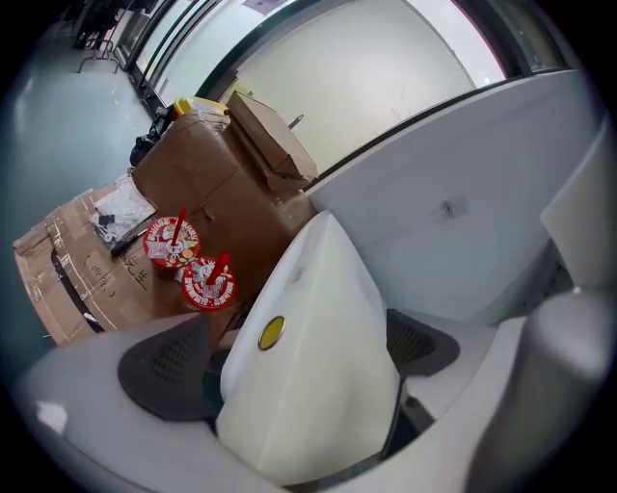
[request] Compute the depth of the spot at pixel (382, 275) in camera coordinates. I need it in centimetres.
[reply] About 73.5 cm.
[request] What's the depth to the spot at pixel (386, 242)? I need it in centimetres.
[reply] The spot at pixel (386, 242) sits about 62.6 cm away.
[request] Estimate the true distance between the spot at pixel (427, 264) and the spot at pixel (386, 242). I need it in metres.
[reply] I'd say 0.311 m.
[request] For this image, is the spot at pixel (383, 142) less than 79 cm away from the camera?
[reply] Yes.
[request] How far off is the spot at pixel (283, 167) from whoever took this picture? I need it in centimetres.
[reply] Close to 28.5 cm.
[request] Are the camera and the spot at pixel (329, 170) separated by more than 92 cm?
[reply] No.
